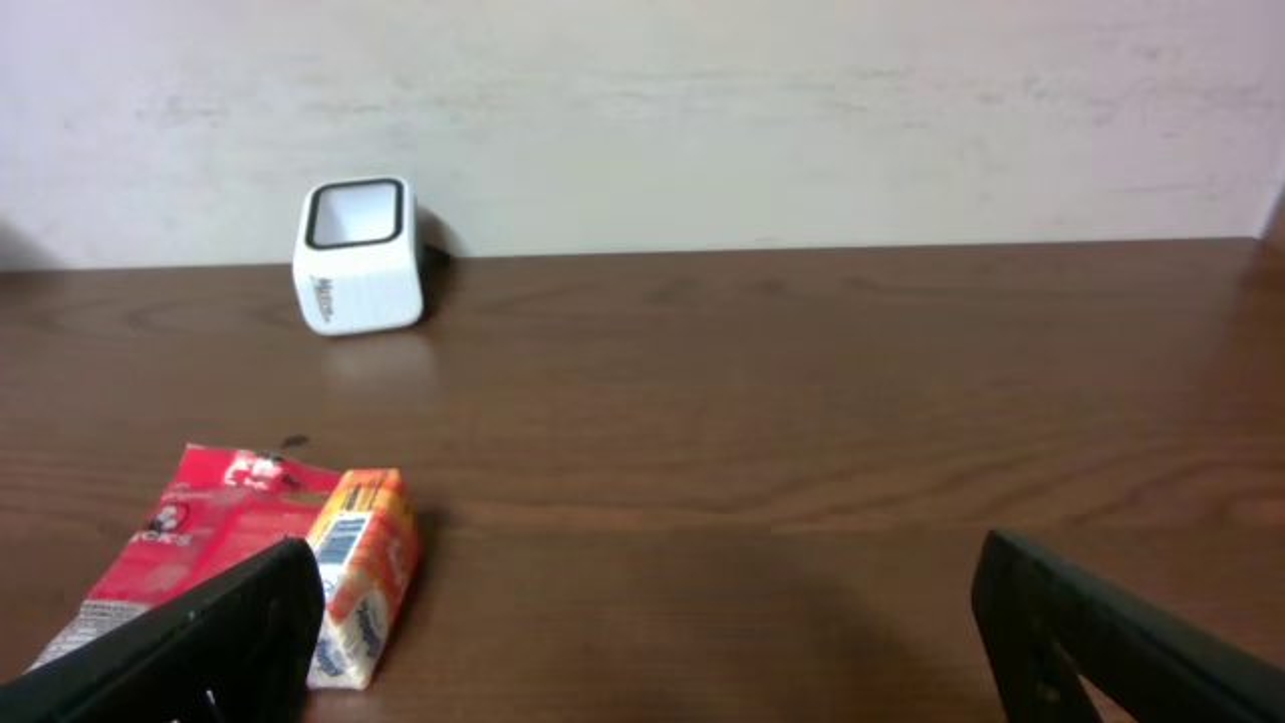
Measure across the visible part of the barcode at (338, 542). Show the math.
Actual size ≈ 2.0 cm
Edge pixels: (327, 563), (353, 518)
Size in pixels = √((353 − 327)² + (563 − 518)²) = 52 px
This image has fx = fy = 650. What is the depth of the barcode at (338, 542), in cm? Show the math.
Distance from the camera = focal length × actual size ÷ size in pixels = 650 × 2.0 ÷ 52 = 25.0 cm
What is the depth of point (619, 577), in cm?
29.1
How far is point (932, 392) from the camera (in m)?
0.399
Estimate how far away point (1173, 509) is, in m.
0.309
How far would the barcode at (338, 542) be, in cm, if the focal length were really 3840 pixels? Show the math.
Distance from the camera = focal length × actual size ÷ size in pixels = 3840 × 2.0 ÷ 52 = 147.7 cm
